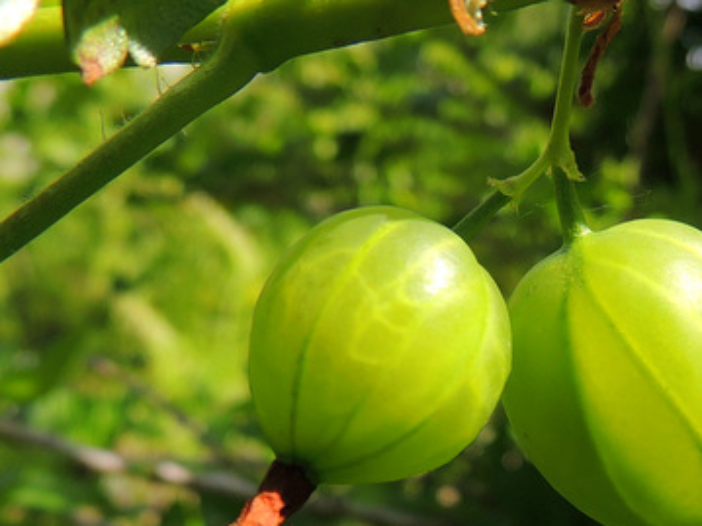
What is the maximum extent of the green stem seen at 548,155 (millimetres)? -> 14
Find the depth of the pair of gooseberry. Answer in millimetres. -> 83
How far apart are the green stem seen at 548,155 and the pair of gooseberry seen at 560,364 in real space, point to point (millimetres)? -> 12
